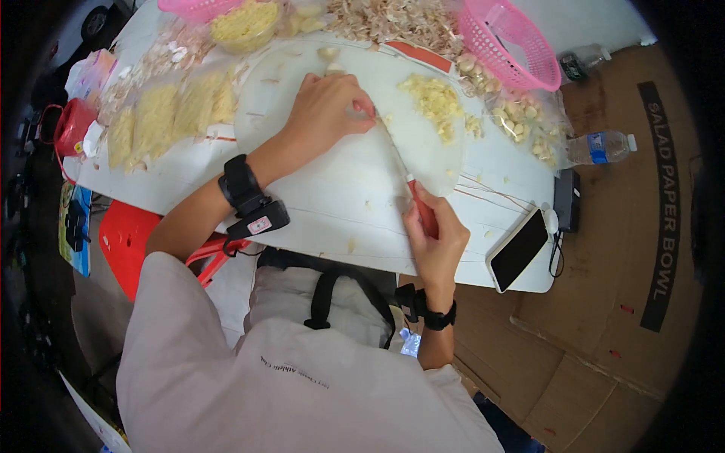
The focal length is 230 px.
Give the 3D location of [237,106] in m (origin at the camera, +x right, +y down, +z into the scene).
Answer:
(-0.158, -0.160, 0.248)

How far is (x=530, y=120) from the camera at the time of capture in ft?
1.01

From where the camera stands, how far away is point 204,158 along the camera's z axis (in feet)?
0.81

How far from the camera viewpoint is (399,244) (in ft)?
0.98

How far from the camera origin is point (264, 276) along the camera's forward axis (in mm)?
410

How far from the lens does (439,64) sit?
0.928 ft

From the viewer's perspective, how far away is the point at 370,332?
361mm

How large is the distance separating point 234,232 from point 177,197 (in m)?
0.12

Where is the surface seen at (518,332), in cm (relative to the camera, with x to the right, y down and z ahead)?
(42.8, 28.0, 45.6)

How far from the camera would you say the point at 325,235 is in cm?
28.0

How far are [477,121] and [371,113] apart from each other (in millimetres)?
190

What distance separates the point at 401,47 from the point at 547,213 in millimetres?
404

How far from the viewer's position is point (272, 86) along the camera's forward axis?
25.1 centimetres

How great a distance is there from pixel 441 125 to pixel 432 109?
2.6cm

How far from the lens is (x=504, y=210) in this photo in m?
0.33

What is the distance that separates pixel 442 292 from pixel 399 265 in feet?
0.23

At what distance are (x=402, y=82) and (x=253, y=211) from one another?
0.26 m

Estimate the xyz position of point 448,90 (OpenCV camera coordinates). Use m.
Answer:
(0.137, -0.204, 0.283)
